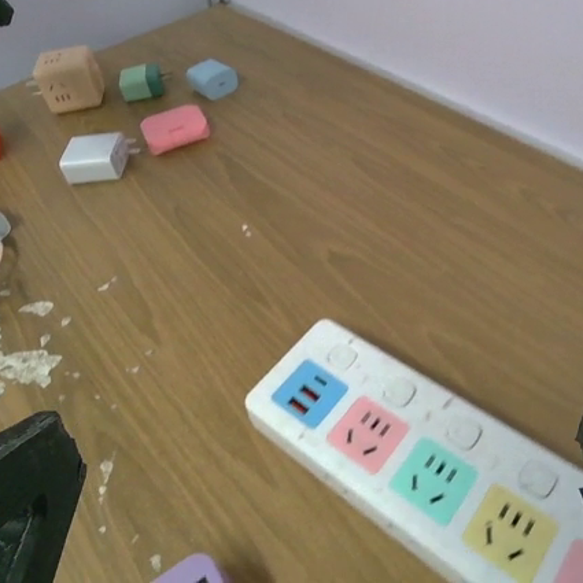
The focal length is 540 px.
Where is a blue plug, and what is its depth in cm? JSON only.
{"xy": [211, 76], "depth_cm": 60.5}
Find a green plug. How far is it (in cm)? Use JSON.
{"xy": [140, 81], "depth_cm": 61.9}
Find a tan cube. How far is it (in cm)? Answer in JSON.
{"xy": [66, 76], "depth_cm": 59.8}
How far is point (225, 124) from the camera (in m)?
0.58
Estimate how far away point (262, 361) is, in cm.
36.8
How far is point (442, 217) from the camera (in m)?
0.45
